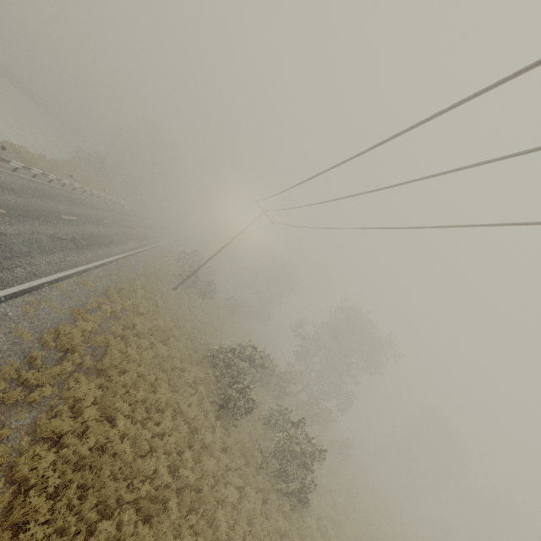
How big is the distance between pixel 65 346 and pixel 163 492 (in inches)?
215

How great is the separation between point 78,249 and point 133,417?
10710mm

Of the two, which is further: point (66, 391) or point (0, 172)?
point (0, 172)

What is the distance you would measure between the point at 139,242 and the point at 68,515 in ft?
90.4

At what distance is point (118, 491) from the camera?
6621mm

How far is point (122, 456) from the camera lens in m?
7.49

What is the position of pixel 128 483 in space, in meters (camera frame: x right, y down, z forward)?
(-3.94, 5.94, 7.53)

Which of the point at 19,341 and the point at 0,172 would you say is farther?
the point at 0,172

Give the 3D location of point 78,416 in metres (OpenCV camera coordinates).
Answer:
(-5.50, 4.17, 7.74)

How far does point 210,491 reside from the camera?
374 inches

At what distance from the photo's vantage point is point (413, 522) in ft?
112

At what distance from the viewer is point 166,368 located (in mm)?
13539

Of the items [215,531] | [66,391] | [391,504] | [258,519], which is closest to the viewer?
[66,391]

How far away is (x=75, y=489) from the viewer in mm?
5895

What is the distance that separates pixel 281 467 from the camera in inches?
531

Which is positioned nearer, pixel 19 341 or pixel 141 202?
pixel 19 341

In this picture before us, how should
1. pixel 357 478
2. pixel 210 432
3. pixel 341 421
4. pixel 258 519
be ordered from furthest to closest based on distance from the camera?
pixel 341 421
pixel 357 478
pixel 210 432
pixel 258 519

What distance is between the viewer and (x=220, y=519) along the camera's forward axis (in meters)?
8.94
